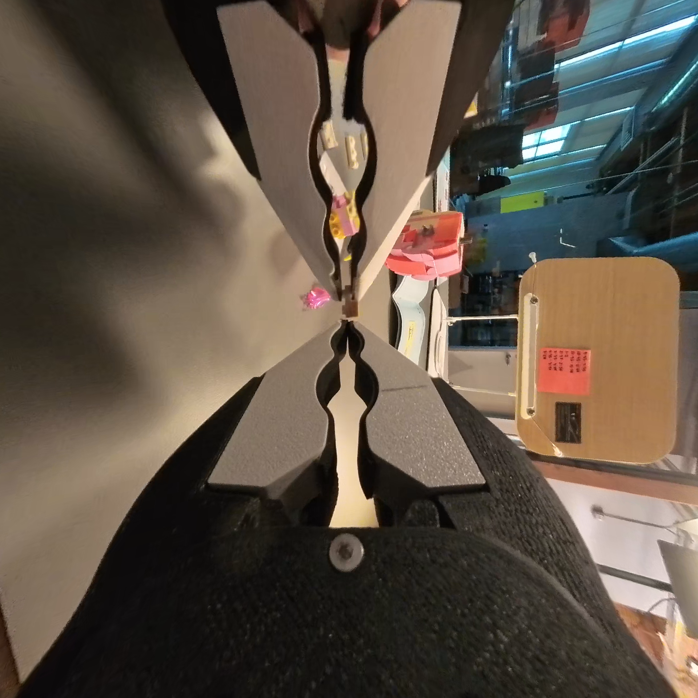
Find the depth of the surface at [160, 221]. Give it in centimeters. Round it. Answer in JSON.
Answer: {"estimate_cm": 11}
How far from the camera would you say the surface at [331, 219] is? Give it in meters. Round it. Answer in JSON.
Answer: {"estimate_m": 0.17}
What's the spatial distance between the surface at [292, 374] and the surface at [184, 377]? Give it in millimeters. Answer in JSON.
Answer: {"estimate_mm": 57}
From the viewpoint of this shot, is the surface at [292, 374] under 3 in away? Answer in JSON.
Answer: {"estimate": false}
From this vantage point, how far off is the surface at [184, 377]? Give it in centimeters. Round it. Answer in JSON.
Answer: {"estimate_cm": 12}
